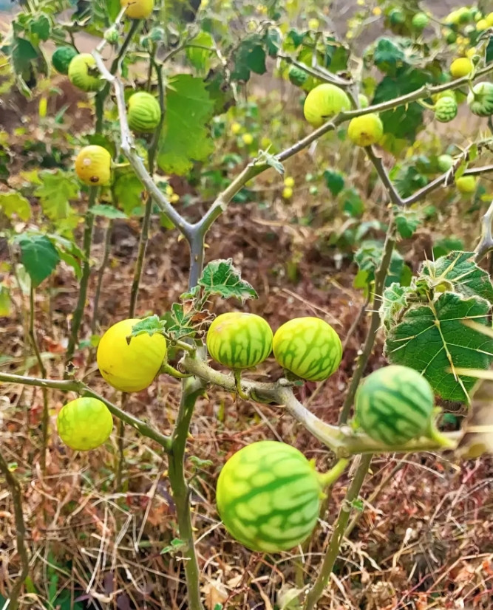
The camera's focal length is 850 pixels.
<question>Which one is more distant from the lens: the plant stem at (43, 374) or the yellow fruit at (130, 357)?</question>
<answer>I'd go with the plant stem.</answer>
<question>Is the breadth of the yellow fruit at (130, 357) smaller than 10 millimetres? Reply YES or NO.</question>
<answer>NO.</answer>
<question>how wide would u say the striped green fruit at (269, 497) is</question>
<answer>Best guess: 29 millimetres.</answer>
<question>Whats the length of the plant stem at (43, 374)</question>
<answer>It's about 100 millimetres long.</answer>
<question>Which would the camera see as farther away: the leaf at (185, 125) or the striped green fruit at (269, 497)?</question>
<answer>Farther: the leaf</answer>
